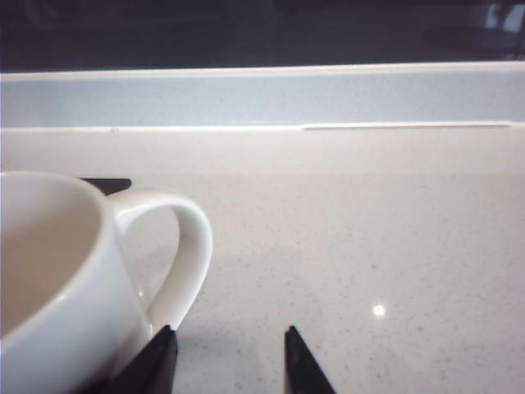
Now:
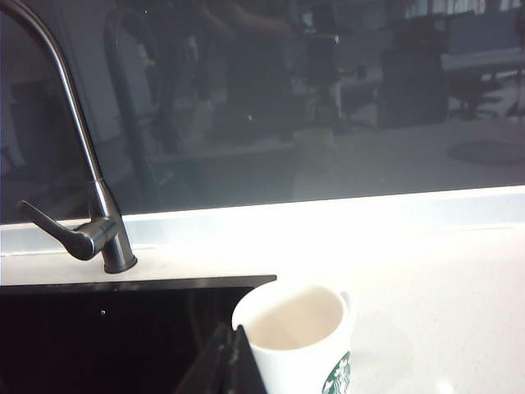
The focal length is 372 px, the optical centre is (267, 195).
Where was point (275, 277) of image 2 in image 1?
[128, 182]
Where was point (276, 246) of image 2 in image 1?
[152, 138]
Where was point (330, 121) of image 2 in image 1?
out of view
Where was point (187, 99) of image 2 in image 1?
out of view
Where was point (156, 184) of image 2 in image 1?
out of view
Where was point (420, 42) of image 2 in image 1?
out of view
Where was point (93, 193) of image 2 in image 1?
out of view
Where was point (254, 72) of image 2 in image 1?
out of view
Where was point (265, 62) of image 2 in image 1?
out of view
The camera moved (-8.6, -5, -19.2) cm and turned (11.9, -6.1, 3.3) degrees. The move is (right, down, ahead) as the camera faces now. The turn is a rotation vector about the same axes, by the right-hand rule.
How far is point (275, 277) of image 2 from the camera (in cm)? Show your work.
Same point in image 1: (128, 182)
Lens distortion: small
Without the rotation = (128, 182) rotated by (-11.9, 6.1, -3.3) degrees = (172, 266)
Disparity in x = 172 − 275 = -103 px
Pixels from centre = 172 − 267 = -95 px
Depth = (focal length × move right − pixels from centre × move ahead) ÷ disparity = (372 × (-8.6) − (-95) × (-19.2)) ÷ (-103) = (-3199.2 − 1824) ÷ (-103) = -5023.2 ÷ (-103) = 48.8 cm
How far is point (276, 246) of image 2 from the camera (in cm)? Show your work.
Same point in image 1: (152, 138)
Lens distortion: small
Without the rotation = (152, 138) rotated by (-11.9, 6.1, -3.3) degrees = (194, 222)
Disparity in x = 194 − 276 = -82 px
Pixels from centre = 194 − 267 = -73 px
Depth = (focal length × move right − pixels from centre × move ahead) ÷ disparity = (372 × (-8.6) − (-73) × (-19.2)) ÷ (-82) = (-3199.2 − 1401.6) ÷ (-82) = -4600.8 ÷ (-82) = 56.1 cm
